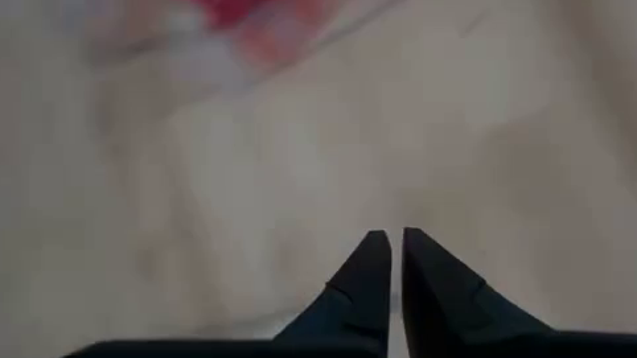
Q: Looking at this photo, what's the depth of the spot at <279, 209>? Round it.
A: It's roughly 27 cm from the lens.
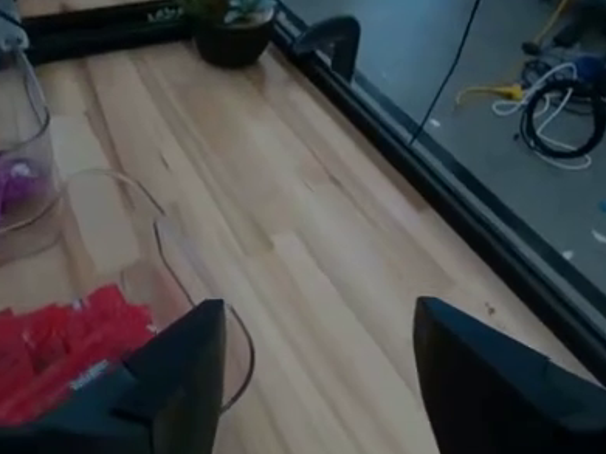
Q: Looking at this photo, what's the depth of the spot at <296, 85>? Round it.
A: It's roughly 58 cm from the lens.
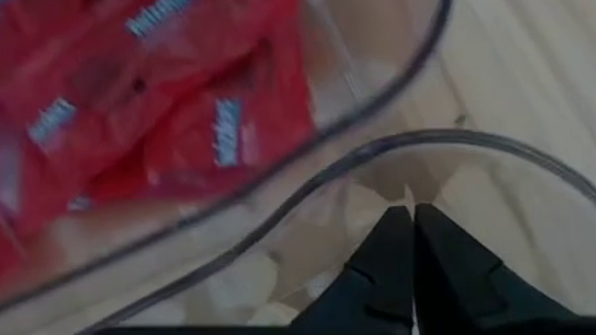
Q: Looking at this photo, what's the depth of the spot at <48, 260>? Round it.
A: It's roughly 19 cm from the lens.
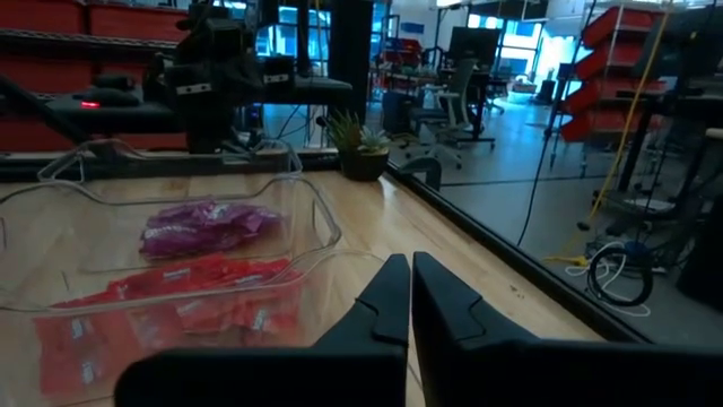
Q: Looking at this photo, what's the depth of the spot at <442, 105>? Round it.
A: It's roughly 455 cm from the lens.
